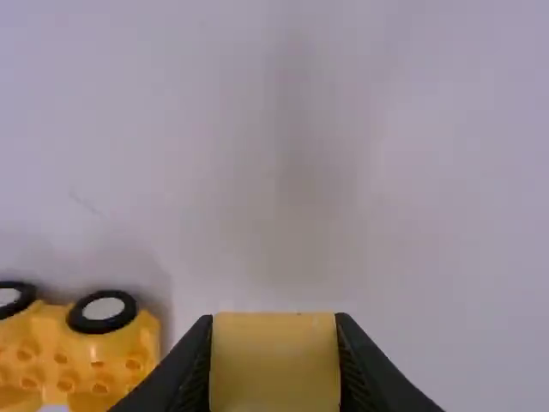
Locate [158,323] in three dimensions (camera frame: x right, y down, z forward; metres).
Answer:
(-0.054, 0.052, 0.154)

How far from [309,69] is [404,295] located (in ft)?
0.362

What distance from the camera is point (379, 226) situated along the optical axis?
147 mm

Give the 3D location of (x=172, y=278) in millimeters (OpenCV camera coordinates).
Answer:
(-48, 32, 156)

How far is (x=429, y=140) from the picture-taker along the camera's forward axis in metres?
0.134

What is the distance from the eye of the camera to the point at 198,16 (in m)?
0.119

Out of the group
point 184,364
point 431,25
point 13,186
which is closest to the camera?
point 184,364

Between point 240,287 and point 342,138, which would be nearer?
point 342,138

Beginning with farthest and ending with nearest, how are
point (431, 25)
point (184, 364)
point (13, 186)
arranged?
point (13, 186) → point (431, 25) → point (184, 364)

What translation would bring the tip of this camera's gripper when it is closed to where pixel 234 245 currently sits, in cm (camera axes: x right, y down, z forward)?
(-1.9, -1.9, 5.5)

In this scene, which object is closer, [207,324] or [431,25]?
[207,324]

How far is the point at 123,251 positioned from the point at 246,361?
0.096 m

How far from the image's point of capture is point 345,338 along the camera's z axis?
76mm

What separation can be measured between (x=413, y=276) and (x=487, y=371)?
0.245 ft

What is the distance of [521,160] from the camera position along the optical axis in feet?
0.450

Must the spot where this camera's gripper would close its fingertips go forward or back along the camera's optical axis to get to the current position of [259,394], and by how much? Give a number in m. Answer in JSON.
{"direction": "back", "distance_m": 0.017}

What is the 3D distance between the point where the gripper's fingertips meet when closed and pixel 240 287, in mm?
65

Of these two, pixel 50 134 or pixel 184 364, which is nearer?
pixel 184 364

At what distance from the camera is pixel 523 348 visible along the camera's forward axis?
0.560ft

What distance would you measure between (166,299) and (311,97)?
0.113m

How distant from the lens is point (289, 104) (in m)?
0.130

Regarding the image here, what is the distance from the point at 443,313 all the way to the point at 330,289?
5.8 cm

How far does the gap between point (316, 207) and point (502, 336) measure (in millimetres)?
119

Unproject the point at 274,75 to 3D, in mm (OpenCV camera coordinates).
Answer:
(0, -50, 126)

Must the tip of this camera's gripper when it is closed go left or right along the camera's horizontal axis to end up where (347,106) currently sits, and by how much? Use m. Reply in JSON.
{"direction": "right", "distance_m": 0.027}

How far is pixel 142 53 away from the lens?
0.405ft

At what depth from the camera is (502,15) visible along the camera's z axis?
119 mm
